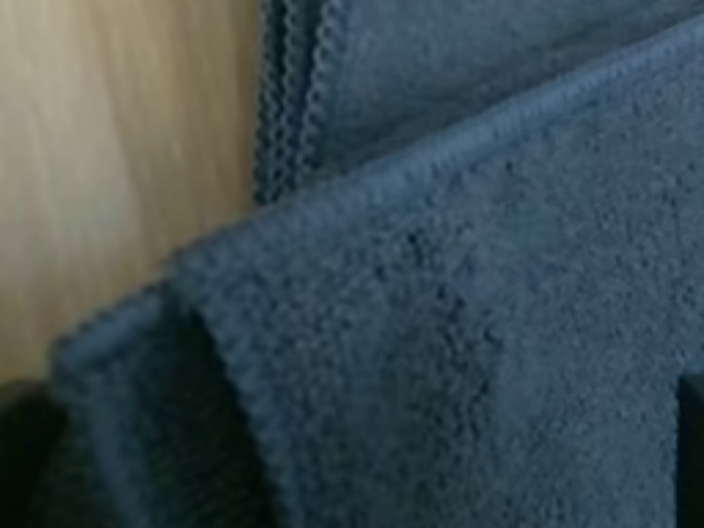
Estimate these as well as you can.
Prompt: How far does the camera sit from the spot at pixel (37, 471)? (Unit: m)
Response: About 0.119 m.

Prompt: Tell me: the spot at pixel (460, 207) or the spot at pixel (474, 83), which is nearer the camera?
Response: The spot at pixel (460, 207).

Prompt: Can you tell how far the spot at pixel (468, 314) is from the camera? (Unit: m)
Response: About 0.140 m.

